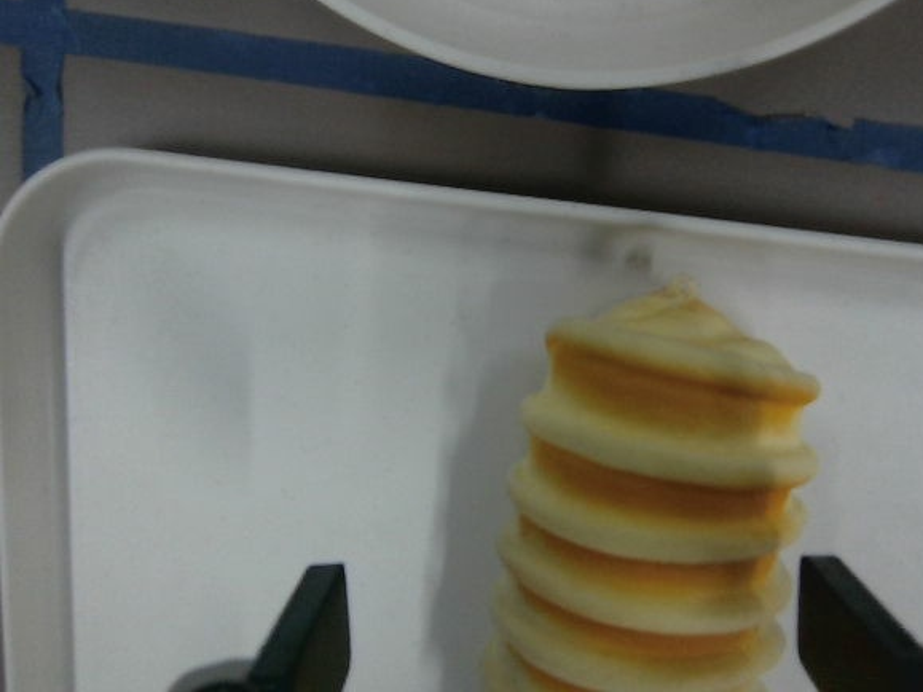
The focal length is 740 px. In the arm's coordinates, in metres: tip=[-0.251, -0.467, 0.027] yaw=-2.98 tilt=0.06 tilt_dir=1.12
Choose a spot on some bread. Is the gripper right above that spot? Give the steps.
Bread: at (660, 499)
Spot straight below the gripper: (567, 576)
Offset right in the picture ≈ 0.018 m
Offset up in the picture ≈ 0.022 m
Picture right, in the arm's axes = (cos(yaw), sin(yaw)) = (cos(-2.98), sin(-2.98)) = (-0.987, -0.161)
Picture up, in the arm's axes = (-sin(yaw), cos(yaw)) = (0.161, -0.987)
Move = offset right * picture right + offset up * picture up = 0.018 * (-0.987, -0.161) + 0.022 * (0.161, -0.987) = (-0.014, -0.025) m
New position = tip + move = (-0.251, -0.467) + (-0.014, -0.025) = (-0.265, -0.492) m
Length of the move = sqrt((-0.014)^2 + (-0.025)^2) = 0.029 m
Lined up (within 0.02 m)? 0.029 >= 0.02, so no
